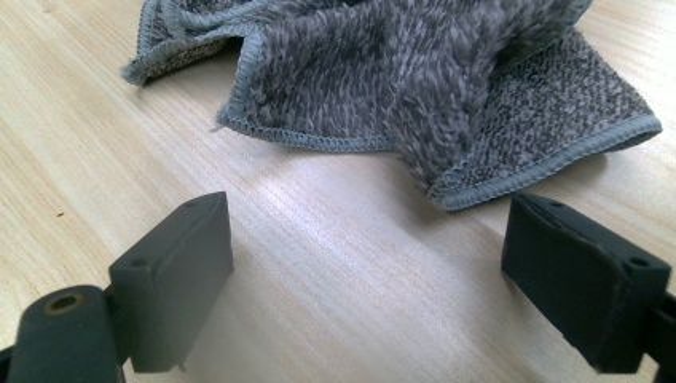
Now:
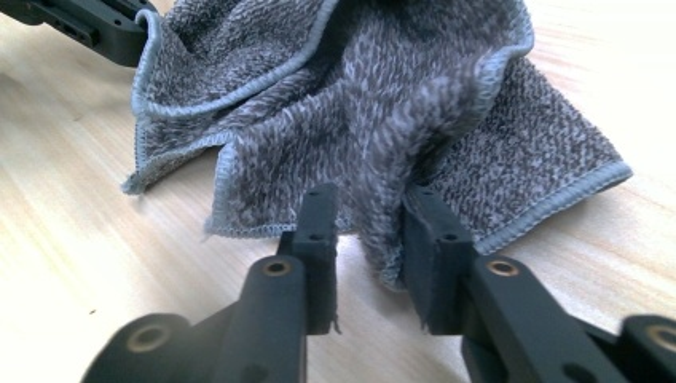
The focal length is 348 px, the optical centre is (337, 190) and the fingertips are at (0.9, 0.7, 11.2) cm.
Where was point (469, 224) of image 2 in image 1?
[498, 159]
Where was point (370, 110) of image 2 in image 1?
[414, 27]
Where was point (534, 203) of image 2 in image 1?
[567, 145]
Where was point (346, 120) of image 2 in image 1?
[382, 37]
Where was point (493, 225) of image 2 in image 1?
[522, 163]
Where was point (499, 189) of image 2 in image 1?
[530, 130]
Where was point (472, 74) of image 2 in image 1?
out of view
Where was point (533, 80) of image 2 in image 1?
[572, 35]
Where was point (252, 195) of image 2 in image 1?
[274, 91]
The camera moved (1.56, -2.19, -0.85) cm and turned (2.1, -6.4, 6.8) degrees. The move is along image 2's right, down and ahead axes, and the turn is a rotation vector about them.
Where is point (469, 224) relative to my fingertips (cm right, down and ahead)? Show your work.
Same point in image 1: (498, 159)
Lens distortion: small
With the camera's turn undone = (498, 159) rotated by (-2.1, 6.4, -6.8) degrees = (543, 148)
Disparity in y = 148 - 224 = -76 px
Pixels from centre = 148 - 190 = -42 px
Depth = (focal length * move down - pixels from centre * move ahead) / disparity = (348 * (-2.19) - (-42) * (-0.85)) / (-76) = (-762.12 - 35.7) / (-76) = -797.82 / (-76) = 10.5 cm
Right of the camera = (x - centre x) * depth / focal length = (469 - 337) * 10.5 / 348 = 4.0 cm
Down from the camera = (y - centre y) * depth / focal length = (224 - 190) * 10.5 / 348 = 1.0 cm
Offset = (right, down, depth) - fingertips = (4.0, 1.0, 10.5) - (0.9, 0.7, 11.2) = (3.1, 0.3, -0.7) cm
Is that point where the fingertips would close? maybe
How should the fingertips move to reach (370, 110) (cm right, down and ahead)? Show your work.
Same point in image 1: (414, 27)
Lens distortion: small
With the camera's turn undone = (414, 27) rotated by (-2.1, 6.4, -6.8) degrees = (435, 28)
Disparity in y = 28 - 110 = -82 px
Pixels from centre = 28 - 190 = -162 px
Depth = (focal length * move down - pixels from centre * move ahead) / disparity = (348 * (-2.19) - (-162) * (-0.85)) / (-82) = (-762.12 - 137.7) / (-82) = -899.82 / (-82) = 11.0 cm
Right of the camera = (x - centre x) * depth / focal length = (370 - 337) * 11.0 / 348 = 1.0 cm
Down from the camera = (y - centre y) * depth / focal length = (110 - 190) * 11.0 / 348 = -2.5 cm
Offset = (right, down, depth) - fingertips = (1.0, -2.5, 11.0) - (0.9, 0.7, 11.2) = (0.1, -3.2, -0.2) cm
Is that point where the fingertips would close? no
